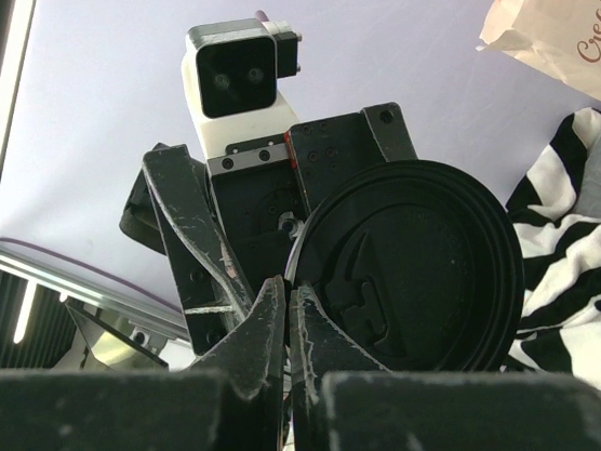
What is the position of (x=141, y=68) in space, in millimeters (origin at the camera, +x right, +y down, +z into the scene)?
(-274, -269, 801)

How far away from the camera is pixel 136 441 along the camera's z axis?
30 millimetres

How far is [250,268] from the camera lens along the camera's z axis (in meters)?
0.234

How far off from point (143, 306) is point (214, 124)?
0.755 m

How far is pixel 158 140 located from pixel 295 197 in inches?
25.40

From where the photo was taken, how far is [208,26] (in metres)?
0.234

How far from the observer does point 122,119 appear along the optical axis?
2.717ft

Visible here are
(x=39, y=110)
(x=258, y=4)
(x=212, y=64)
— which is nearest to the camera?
(x=212, y=64)

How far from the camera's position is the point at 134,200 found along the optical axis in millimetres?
300

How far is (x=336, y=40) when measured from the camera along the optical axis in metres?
0.778

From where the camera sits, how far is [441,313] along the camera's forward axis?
17.7 centimetres

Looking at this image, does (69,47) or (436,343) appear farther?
(69,47)

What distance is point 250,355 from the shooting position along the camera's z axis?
0.083m

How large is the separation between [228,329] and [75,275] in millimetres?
815

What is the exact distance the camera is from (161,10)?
0.772 m

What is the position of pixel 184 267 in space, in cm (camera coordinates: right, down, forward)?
(-5.5, 2.0, 21.8)

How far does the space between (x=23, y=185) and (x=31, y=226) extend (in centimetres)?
8.2

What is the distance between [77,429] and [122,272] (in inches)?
37.41

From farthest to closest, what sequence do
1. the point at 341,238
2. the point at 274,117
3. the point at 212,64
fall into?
the point at 274,117 → the point at 212,64 → the point at 341,238

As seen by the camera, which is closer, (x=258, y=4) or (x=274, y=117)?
(x=274, y=117)

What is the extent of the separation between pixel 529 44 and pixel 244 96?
0.409m

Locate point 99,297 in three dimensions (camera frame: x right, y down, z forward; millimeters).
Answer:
(-396, 143, 911)

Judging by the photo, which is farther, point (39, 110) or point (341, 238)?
point (39, 110)
